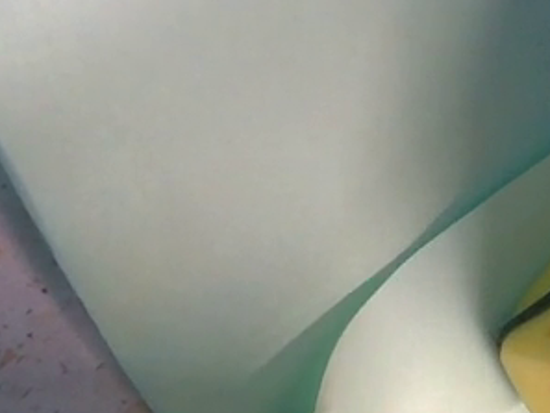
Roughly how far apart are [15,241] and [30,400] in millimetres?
18

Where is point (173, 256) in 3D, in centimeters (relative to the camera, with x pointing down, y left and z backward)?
(0.6, 1.2, -8.8)

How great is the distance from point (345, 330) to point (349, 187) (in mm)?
19

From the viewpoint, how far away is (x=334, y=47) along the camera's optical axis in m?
0.094

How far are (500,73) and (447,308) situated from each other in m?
0.035

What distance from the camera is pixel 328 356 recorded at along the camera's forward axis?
95 millimetres

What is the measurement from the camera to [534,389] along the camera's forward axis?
0.318ft

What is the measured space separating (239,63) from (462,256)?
41 mm

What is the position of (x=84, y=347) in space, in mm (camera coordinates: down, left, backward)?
(16, 22, -84)

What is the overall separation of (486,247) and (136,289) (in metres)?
0.050

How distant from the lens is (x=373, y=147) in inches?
3.80

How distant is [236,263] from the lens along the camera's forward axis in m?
0.090

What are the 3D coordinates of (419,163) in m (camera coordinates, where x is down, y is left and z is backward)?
(-0.006, -0.020, -0.099)

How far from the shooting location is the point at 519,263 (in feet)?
0.343

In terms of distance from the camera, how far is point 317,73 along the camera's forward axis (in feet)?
0.306

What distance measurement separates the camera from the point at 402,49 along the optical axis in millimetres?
98

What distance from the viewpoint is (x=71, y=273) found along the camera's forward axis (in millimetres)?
84
